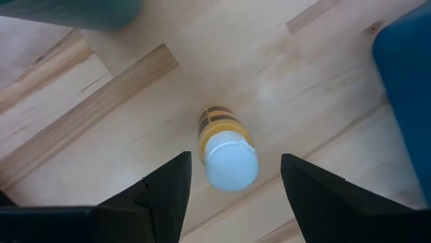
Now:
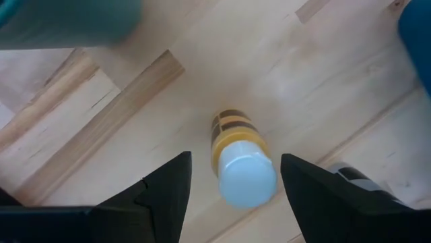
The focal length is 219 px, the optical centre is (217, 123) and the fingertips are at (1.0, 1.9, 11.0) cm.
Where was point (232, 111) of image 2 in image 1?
[220, 107]
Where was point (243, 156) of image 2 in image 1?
[230, 142]
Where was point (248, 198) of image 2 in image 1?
[231, 182]
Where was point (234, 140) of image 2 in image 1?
[221, 130]
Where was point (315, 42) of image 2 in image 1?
[301, 53]
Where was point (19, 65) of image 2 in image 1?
[13, 40]
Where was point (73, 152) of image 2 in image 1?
[58, 133]
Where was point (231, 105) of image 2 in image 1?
[219, 102]
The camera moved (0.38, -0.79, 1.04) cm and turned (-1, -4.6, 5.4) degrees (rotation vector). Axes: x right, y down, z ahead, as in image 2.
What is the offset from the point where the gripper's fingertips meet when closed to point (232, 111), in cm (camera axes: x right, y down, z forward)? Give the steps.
Same point in image 1: (220, 107)
Lens distortion: small
Without the rotation = (220, 107) rotated by (1, 4.6, -5.4) degrees = (236, 102)
Parallax in y = 102 - 111 = -9 px, too small to triangulate
Estimated depth ~ 18.5 cm
Right of the camera = (x - centre x) * depth / focal length = (232 - 217) * 18.5 / 219 = 1.3 cm
Down from the camera = (y - centre y) * depth / focal length = (111 - 123) * 18.5 / 219 = -1.0 cm
Offset = (right, down, depth) - fingertips = (1.3, -1.0, 18.5) - (1.0, 1.9, 11.0) = (0.3, -2.9, 7.5) cm
Between the fingers? no
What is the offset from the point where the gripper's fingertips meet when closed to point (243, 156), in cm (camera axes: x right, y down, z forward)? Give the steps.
Same point in image 1: (230, 142)
Lens distortion: small
Without the rotation = (230, 142) rotated by (1, 4.6, -5.4) degrees = (249, 136)
Parallax in y = 136 - 156 = -20 px
Pixels from centre = 136 - 123 = 13 px
Depth = (focal length * move down - pixels from centre * move ahead) / parallax = (219 * (-0.79) - 13 * 1.04) / (-20) = (-173.01 - 13.52) / (-20) = -186.53 / (-20) = 9.3 cm
Right of the camera = (x - centre x) * depth / focal length = (243 - 217) * 9.3 / 219 = 1.1 cm
Down from the camera = (y - centre y) * depth / focal length = (156 - 123) * 9.3 / 219 = 1.4 cm
Offset = (right, down, depth) - fingertips = (1.1, 1.4, 9.3) - (1.0, 1.9, 11.0) = (0.1, -0.5, -1.7) cm
Between the fingers? maybe
